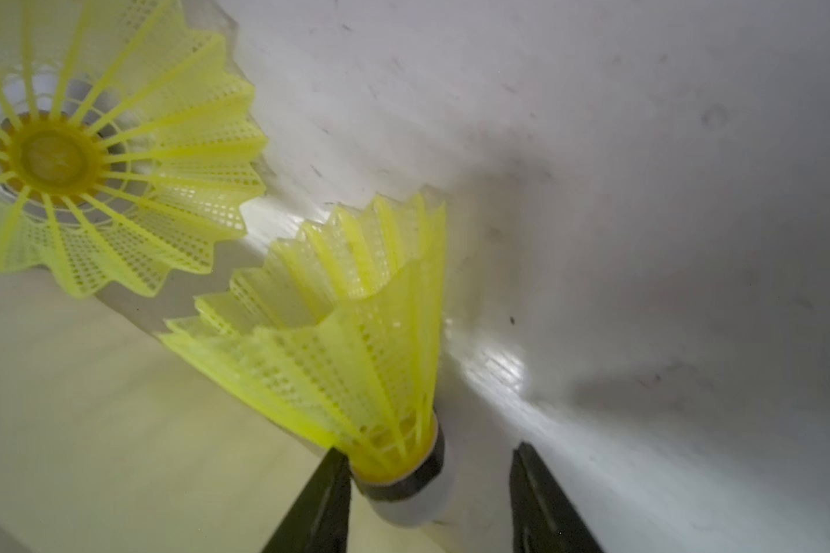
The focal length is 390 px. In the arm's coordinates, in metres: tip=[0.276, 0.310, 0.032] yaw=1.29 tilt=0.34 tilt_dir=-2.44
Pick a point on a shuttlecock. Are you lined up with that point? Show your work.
Shuttlecock: pixel (75, 112)
Going straight down, the gripper lands at: (447, 404)
Offset right in the picture ≈ -0.101 m
Offset up in the picture ≈ 0.078 m
Picture right, in the arm's axes = (cos(yaw), sin(yaw)) = (cos(1.29), sin(1.29)) = (0.277, 0.961)
Picture up, in the arm's axes = (-sin(yaw), cos(yaw)) = (-0.961, 0.277)
Move = offset right × picture right + offset up × picture up = -0.101 × (0.277, 0.961) + 0.078 × (-0.961, 0.277) = (-0.103, -0.075) m
Target = tip + move = (0.276, 0.310) + (-0.103, -0.075) = (0.173, 0.235) m
Distance to move = √((-0.103)² + (-0.075)²) = 0.127 m
Lined up (within 0.02 m)? 0.127 ≥ 0.02, so no
